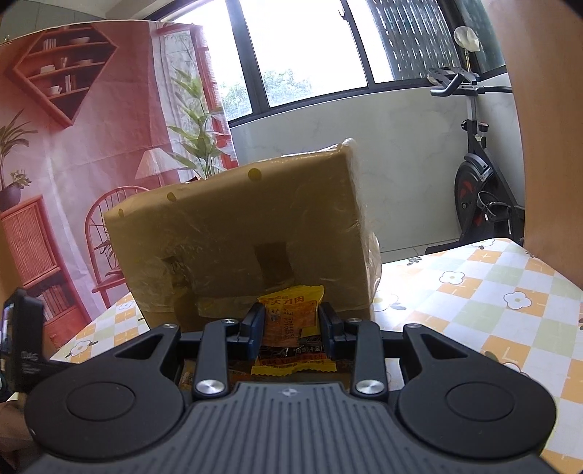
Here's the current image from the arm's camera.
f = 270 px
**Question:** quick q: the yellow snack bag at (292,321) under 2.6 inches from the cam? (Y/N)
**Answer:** N

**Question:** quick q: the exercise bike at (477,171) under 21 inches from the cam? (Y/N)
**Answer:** N

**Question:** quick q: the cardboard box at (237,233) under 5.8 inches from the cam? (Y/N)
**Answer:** N

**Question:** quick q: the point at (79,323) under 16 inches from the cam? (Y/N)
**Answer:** N

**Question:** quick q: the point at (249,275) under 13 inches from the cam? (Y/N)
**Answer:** Y

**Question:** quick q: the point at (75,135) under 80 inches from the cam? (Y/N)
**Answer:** Y

